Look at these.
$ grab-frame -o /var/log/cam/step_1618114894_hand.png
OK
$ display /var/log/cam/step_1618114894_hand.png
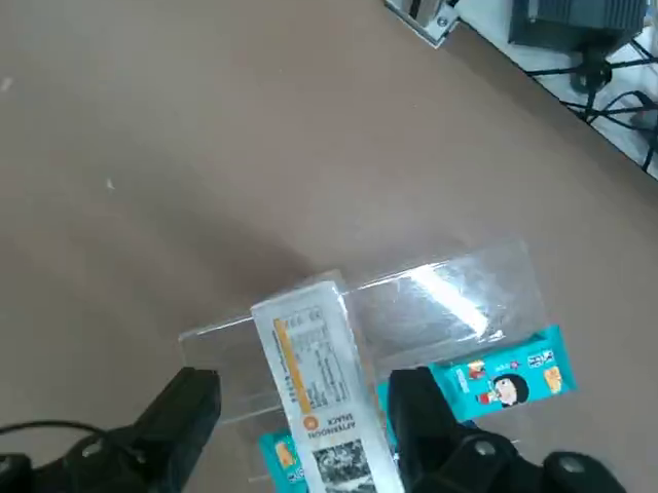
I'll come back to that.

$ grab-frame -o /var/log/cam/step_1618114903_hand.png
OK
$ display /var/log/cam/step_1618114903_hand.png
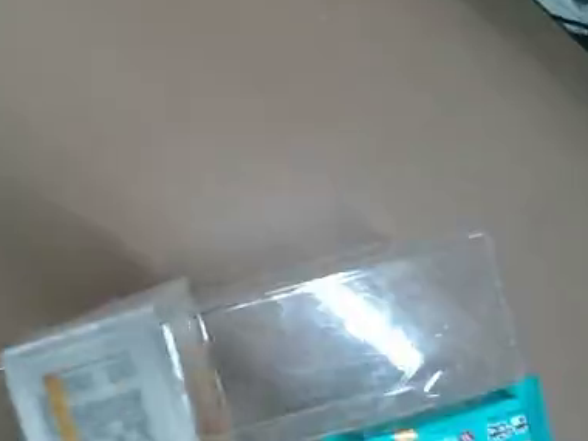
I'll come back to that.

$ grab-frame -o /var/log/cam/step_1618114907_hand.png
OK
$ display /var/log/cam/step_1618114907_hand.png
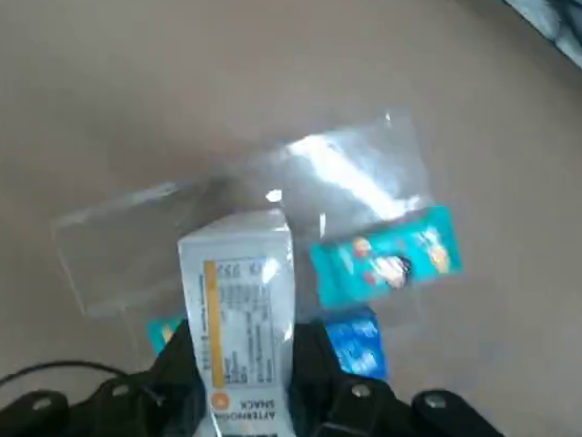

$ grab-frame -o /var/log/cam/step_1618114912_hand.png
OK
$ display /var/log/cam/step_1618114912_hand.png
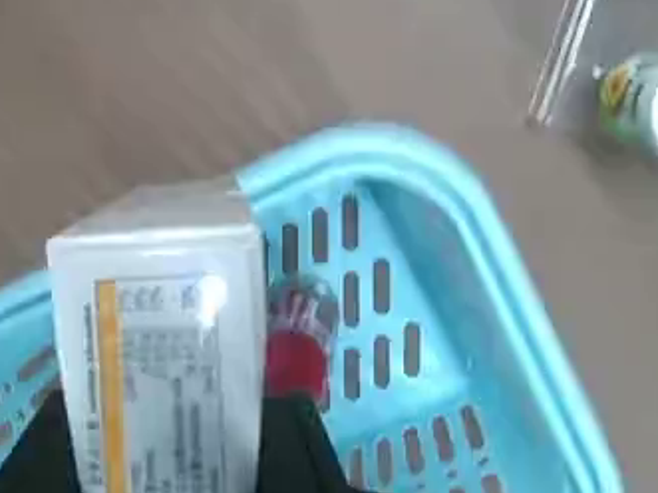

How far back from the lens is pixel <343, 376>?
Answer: 53.7 cm
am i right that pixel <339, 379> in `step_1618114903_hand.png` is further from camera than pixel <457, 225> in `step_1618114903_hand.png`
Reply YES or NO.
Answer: NO
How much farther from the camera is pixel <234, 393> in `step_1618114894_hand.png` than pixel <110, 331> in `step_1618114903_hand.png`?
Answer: 20.1 cm
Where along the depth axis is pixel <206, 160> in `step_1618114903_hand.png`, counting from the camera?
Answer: 43.4 cm
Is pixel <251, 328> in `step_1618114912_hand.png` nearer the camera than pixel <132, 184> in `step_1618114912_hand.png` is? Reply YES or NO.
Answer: YES
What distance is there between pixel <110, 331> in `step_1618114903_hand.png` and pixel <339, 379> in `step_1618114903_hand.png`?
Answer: 19.0 cm
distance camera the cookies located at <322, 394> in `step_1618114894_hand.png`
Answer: 15.8 cm
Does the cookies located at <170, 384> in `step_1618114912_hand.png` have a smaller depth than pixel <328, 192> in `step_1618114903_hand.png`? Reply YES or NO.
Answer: YES
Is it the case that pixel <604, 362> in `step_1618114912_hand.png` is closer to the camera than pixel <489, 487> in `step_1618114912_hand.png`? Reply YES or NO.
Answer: NO
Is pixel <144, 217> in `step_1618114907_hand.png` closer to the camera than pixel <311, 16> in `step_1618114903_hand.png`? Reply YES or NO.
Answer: YES
